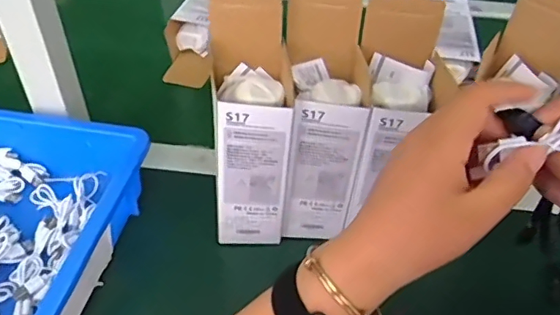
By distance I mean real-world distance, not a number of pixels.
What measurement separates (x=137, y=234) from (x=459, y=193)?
36.3 cm

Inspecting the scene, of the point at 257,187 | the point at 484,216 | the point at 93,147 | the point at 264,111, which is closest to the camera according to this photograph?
the point at 484,216

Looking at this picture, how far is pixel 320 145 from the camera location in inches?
17.61

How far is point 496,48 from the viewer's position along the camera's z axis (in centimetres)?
47.8

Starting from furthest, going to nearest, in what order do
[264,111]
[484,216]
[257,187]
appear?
1. [257,187]
2. [264,111]
3. [484,216]

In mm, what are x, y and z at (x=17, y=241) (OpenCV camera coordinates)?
(-258, 82, 507)

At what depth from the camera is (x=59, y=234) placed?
500 mm

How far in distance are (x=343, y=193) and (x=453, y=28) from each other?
0.379 m

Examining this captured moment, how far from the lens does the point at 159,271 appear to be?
547mm

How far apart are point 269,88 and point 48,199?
0.932 feet

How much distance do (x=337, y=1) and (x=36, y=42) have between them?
295 mm

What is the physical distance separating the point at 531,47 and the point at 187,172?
0.375 metres

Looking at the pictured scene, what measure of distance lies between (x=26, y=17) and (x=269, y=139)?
25.9 cm

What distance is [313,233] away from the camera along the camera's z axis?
20.75 inches

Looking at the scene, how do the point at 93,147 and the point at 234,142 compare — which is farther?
the point at 93,147

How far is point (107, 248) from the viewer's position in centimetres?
49.6

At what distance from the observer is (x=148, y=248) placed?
21.36 inches

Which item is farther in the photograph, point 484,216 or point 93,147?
point 93,147

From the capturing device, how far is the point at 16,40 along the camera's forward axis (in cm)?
50.0

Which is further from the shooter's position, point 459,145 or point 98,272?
point 98,272

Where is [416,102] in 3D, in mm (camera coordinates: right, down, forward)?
(113, -46, 428)

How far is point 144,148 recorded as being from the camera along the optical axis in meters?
0.508

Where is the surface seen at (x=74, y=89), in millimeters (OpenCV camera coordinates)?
(-222, -74, 555)
